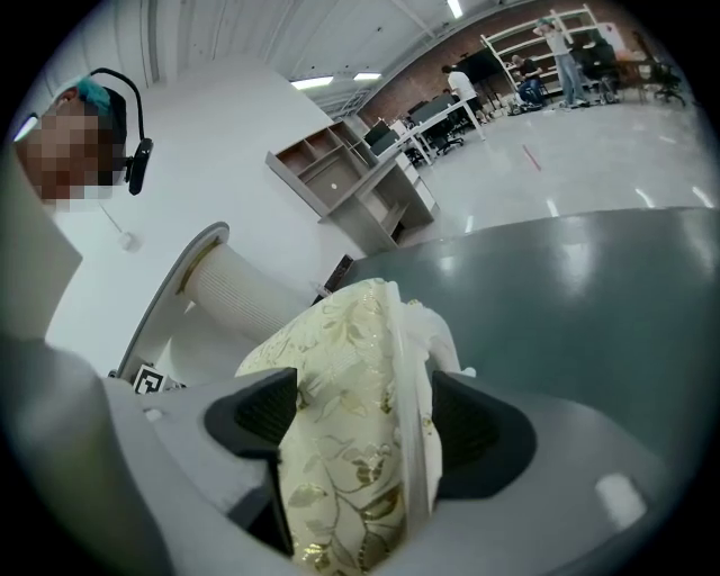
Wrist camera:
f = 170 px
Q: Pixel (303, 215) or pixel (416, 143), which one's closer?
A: Pixel (303, 215).
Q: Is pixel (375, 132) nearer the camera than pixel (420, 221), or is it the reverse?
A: Pixel (420, 221).
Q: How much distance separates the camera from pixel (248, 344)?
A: ~0.95 m.
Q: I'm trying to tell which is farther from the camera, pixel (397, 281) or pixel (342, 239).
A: Pixel (342, 239).
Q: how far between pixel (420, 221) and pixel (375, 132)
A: ~2.68 m.
